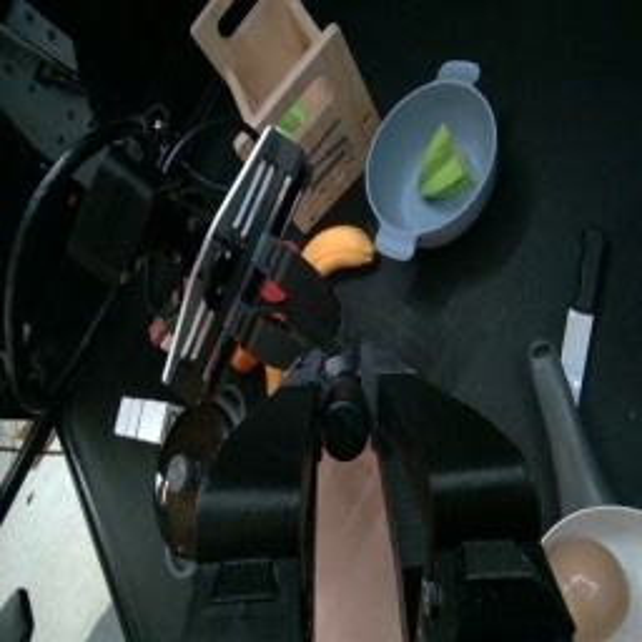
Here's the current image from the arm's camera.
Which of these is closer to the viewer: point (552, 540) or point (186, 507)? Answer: point (552, 540)
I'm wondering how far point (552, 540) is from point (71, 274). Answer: 87.3 cm
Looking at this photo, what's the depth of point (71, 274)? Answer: 79.6 cm
